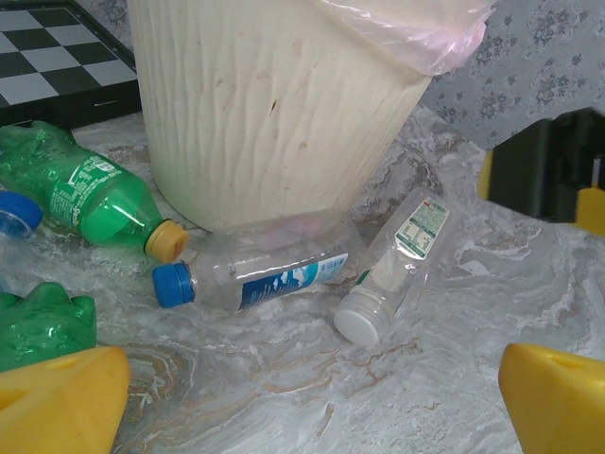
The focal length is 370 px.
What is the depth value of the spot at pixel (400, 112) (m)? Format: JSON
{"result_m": 0.258}

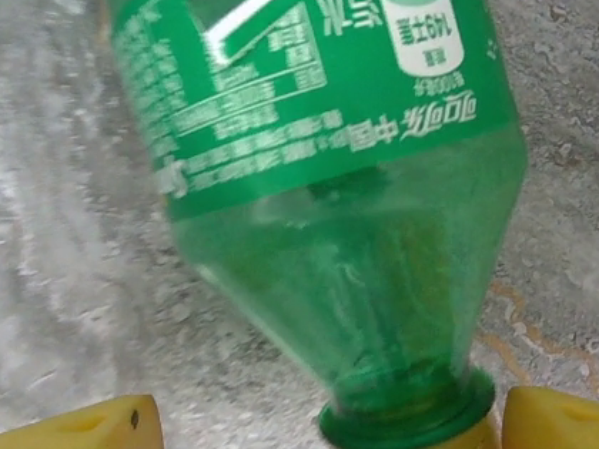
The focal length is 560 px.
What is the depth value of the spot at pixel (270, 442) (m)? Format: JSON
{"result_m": 0.128}

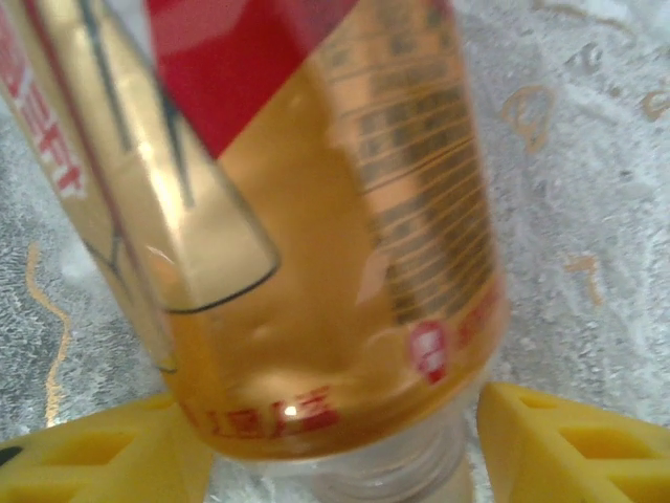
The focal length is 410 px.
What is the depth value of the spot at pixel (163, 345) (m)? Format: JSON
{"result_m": 0.055}

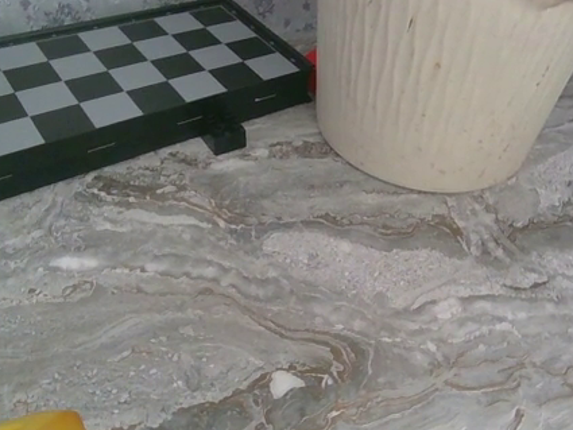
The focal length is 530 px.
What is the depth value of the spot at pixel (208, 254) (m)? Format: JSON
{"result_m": 0.408}

